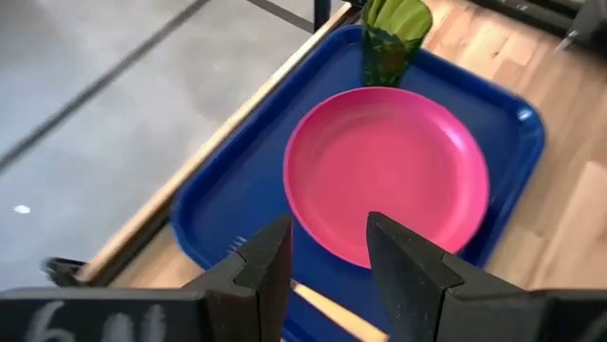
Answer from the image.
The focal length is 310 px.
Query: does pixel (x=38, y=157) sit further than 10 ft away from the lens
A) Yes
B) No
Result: B
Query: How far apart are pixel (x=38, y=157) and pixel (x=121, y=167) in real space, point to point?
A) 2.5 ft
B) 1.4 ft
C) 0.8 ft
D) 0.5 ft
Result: B
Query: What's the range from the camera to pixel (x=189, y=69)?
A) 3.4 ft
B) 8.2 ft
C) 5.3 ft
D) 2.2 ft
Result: C
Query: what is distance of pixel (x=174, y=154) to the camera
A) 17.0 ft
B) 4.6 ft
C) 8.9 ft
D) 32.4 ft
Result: B
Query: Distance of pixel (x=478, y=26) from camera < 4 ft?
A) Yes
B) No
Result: A
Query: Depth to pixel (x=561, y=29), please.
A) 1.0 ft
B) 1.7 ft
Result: B
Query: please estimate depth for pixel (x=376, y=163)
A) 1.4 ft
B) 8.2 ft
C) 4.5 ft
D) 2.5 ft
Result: A
